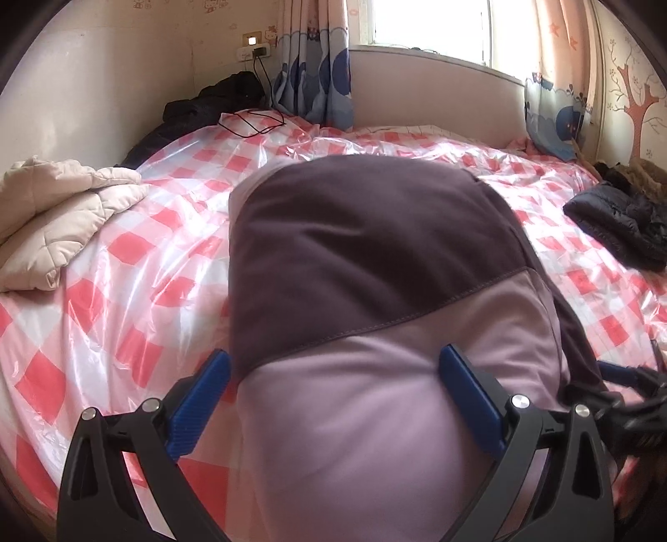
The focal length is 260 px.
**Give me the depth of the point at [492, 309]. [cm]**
12.5 cm

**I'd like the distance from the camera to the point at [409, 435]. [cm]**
8.7 cm

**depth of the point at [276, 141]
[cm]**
68.7 cm

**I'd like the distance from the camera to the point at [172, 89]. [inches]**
26.3 in

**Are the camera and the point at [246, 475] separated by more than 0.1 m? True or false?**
true

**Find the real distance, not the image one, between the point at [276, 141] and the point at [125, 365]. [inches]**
28.2 in

